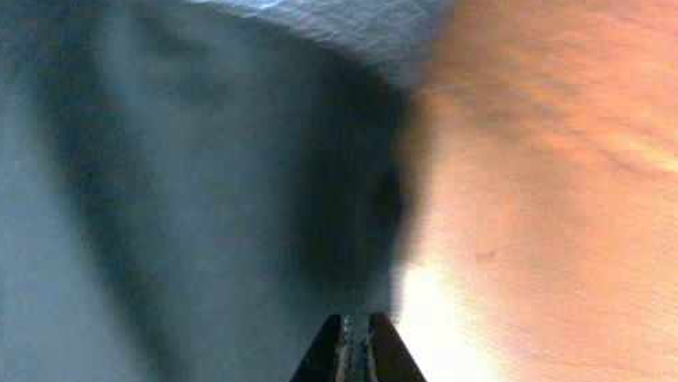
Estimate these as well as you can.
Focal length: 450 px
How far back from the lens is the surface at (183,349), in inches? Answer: 10.8 inches
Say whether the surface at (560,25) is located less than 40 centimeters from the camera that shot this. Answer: yes
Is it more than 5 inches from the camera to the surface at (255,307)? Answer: yes
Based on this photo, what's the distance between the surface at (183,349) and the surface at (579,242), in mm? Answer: 236 millimeters
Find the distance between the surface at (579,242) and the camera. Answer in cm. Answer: 23.5 centimeters
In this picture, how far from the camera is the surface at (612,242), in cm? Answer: 23.2 centimeters
